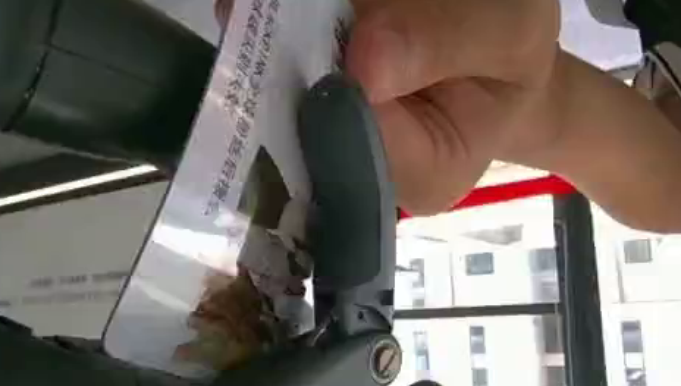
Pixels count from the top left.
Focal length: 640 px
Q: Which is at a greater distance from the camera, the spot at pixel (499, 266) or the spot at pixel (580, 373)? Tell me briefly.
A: Probably the spot at pixel (499, 266).
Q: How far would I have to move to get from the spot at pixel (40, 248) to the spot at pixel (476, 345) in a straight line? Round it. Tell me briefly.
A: It's about 8ft.
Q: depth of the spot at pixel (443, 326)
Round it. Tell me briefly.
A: 11ft from the camera.
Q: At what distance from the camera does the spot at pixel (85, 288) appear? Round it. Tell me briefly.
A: Somewhere near 10ft.
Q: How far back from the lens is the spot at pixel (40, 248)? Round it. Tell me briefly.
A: Roughly 11ft.
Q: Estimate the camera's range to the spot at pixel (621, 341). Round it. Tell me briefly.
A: Approximately 9ft.
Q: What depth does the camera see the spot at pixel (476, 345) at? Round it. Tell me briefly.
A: Roughly 11ft.
